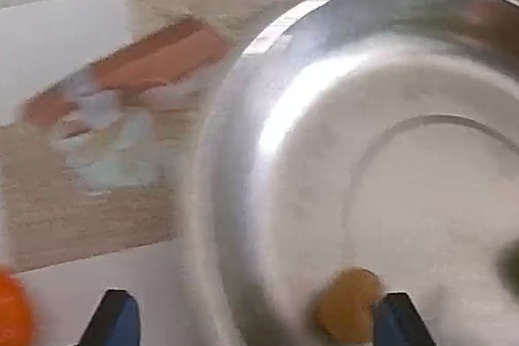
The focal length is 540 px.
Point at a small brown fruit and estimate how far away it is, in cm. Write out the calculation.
Location: (346, 304)
Endpoints: (337, 341), (357, 267)
Apparent span = √((357 - 337)² + (341 - 267)²) = 77 px
Real span ≈ 2.6 cm
Distance from the camera = focal length × real span / apparent span = 540 × 2.6 / 77 = 18.2 cm
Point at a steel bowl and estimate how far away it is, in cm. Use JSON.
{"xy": [404, 123], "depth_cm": 22.8}
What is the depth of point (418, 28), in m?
0.24
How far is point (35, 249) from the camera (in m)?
0.18
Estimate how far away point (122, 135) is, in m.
0.21
